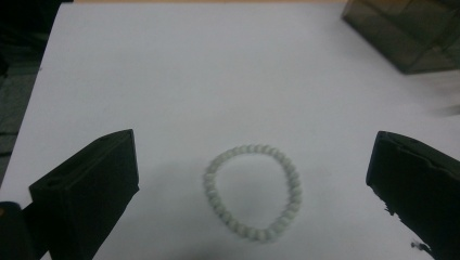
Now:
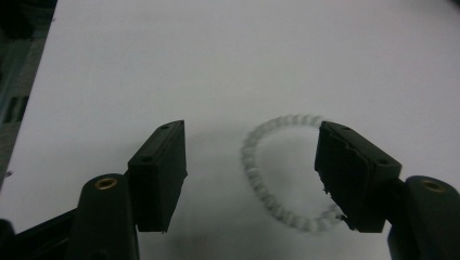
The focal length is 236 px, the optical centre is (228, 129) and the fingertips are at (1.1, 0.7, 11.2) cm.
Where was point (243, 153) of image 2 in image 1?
[205, 179]
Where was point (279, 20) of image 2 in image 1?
[236, 64]
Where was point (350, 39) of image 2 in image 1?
[296, 80]
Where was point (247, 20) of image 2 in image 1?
[210, 64]
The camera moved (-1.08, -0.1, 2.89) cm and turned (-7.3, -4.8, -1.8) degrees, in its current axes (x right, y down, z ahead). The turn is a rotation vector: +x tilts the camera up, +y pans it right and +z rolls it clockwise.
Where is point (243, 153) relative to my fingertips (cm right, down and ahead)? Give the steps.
Match in image 1: (205, 179)
Lens distortion: small
With the camera's turn undone = (205, 179) rotated by (7.3, 4.8, 1.8) degrees = (224, 148)
Parallax in x = 224 − 243 = -19 px
Pixels from centre = 224 − 228 = -4 px
Depth = (focal length × move right − pixels from centre × move ahead) ÷ parallax = (236 × (-1.08) − (-4) × 2.89) ÷ (-19) = (-254.88 − (-11.56)) ÷ (-19) = -243.32 ÷ (-19) = 12.8 cm
Right of the camera = (x − centre x) × depth ÷ focal length = (243 − 228) × 12.8 ÷ 236 = 0.8 cm
Down from the camera = (y − centre y) × depth ÷ focal length = (153 − 129) × 12.8 ÷ 236 = 1.3 cm
From the fingertips = (right, down, depth) − fingertips = (0.8, 1.3, 12.8) − (1.1, 0.7, 11.2) = (-0.3, 0.6, 1.6) cm
Between the fingers? maybe
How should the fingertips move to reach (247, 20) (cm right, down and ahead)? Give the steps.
Match in image 1: (210, 64)
Lens distortion: small
With the camera's turn undone = (210, 64) rotated by (7.3, 4.8, 1.8) degrees = (232, 30)
Parallax in x = 232 − 247 = -15 px
Pixels from centre = 232 − 228 = 4 px
Depth = (focal length × move right − pixels from centre × move ahead) ÷ parallax = (236 × (-1.08) − 4 × 2.89) ÷ (-15) = (-254.88 − 11.56) ÷ (-15) = -266.44 ÷ (-15) = 17.8 cm
Right of the camera = (x − centre x) × depth ÷ focal length = (247 − 228) × 17.8 ÷ 236 = 1.4 cm
Down from the camera = (y − centre y) × depth ÷ focal length = (20 − 129) × 17.8 ÷ 236 = -8.2 cm
From the fingertips = (right, down, depth) − fingertips = (1.4, -8.2, 17.8) − (1.1, 0.7, 11.2) = (0.3, -8.9, 6.6) cm
Between the fingers? no
